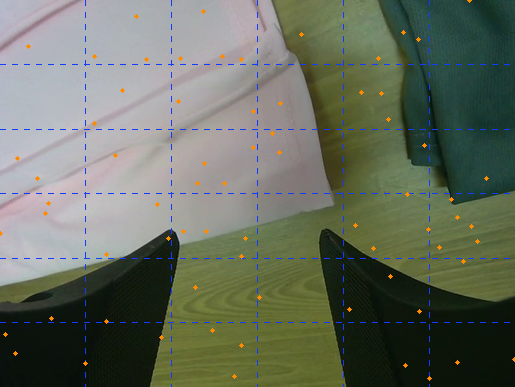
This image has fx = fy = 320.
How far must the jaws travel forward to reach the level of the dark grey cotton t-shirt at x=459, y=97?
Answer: 4.7 cm
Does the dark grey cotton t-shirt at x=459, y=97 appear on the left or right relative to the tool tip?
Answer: right
